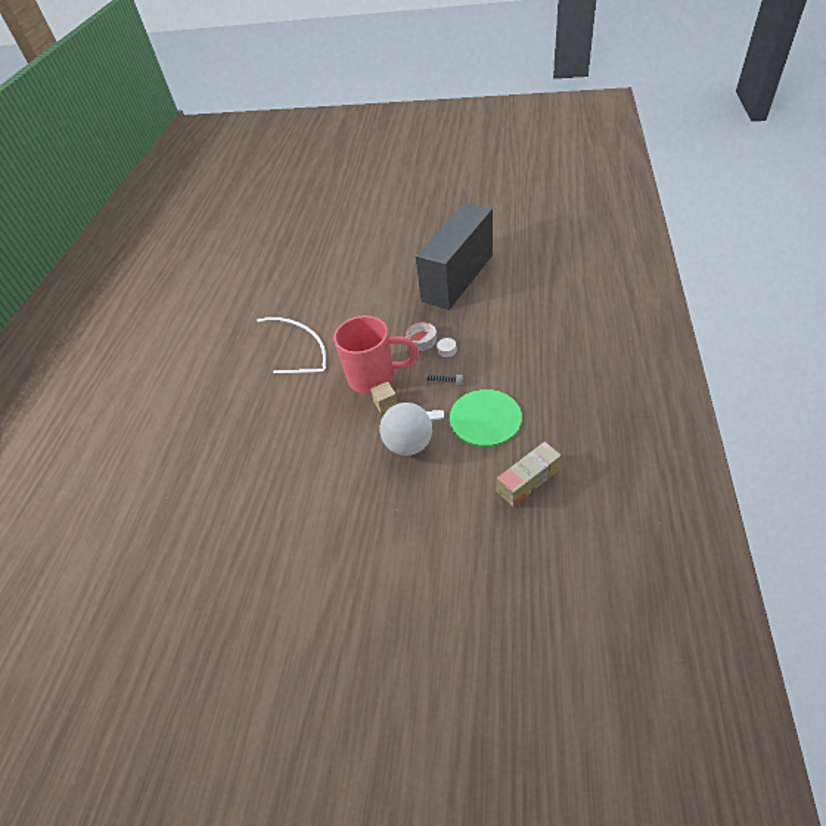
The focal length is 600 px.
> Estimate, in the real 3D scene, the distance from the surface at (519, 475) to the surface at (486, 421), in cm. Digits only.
11.5
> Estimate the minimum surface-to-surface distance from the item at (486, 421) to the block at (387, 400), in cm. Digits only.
7.5
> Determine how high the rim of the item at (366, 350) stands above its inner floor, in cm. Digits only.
7.7
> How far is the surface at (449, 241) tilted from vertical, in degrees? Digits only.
90
